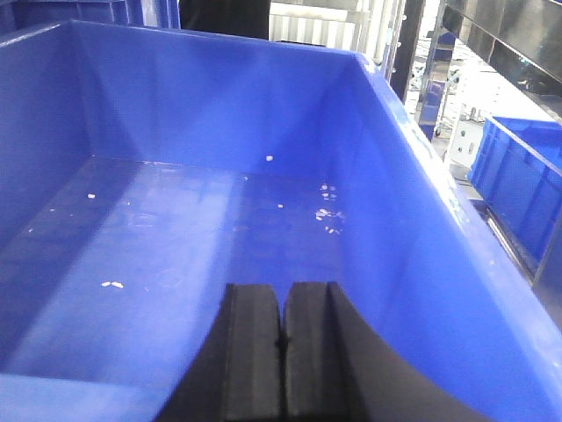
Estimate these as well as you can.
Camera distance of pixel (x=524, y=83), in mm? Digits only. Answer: 559
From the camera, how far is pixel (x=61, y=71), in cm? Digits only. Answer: 47.8
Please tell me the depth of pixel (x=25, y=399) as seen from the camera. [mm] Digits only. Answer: 148
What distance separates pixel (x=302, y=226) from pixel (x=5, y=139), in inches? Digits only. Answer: 11.7
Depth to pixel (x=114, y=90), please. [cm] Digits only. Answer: 52.8
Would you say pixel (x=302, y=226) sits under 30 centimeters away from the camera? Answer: no
